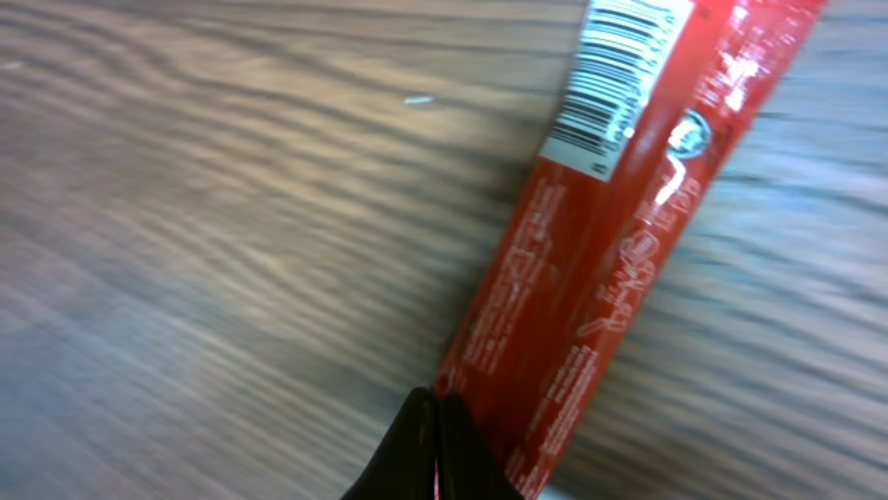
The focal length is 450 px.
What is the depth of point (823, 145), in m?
0.078
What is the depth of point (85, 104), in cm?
13.6
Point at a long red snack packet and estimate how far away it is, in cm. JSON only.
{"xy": [683, 60], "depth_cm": 7.6}
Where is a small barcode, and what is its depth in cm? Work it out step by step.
Pixel: (633, 27)
Edges: (575, 62), (650, 92)
Apparent size = √((650 - 575)² + (92 - 62)²) = 81 px
Actual size ≈ 1.5 cm
Distance = focal length × actual size / apparent size = 450 × 1.5 / 81 = 8.3 cm
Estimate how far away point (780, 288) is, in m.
0.081
